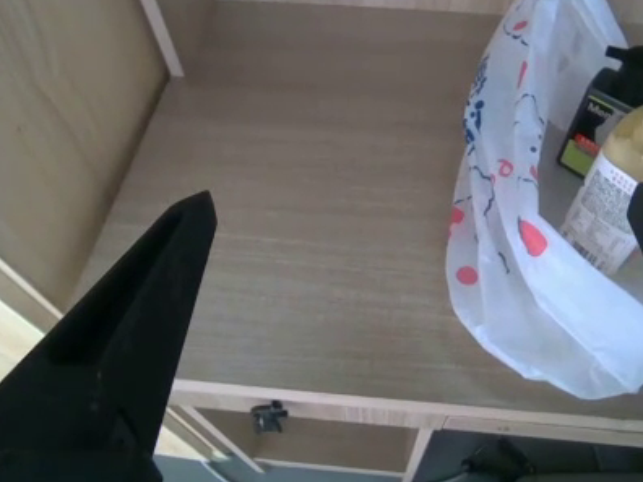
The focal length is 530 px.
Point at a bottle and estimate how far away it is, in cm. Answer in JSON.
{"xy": [621, 88], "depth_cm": 42.2}
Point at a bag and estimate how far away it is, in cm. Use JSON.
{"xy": [559, 323], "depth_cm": 38.7}
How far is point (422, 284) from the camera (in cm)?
44.5
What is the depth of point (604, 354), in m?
0.357
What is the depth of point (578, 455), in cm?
101.8
